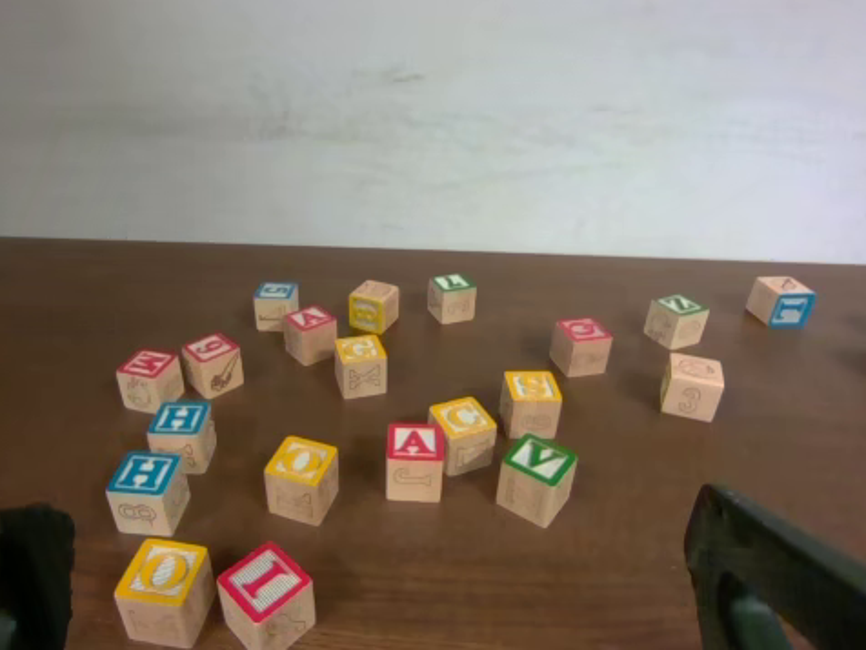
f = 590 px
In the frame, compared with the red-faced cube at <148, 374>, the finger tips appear lower.
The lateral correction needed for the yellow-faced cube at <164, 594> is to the left.
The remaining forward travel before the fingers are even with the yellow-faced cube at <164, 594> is 3.8 inches.
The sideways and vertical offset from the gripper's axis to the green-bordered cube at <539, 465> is 3.6 inches right and 5.0 inches down.
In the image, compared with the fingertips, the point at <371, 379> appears higher.
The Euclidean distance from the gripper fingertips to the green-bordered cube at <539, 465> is 9.1 inches.
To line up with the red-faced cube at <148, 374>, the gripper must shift left.
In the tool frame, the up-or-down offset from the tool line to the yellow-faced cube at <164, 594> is 5.2 inches down.
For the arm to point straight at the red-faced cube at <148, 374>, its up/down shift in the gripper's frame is 4.9 inches down.
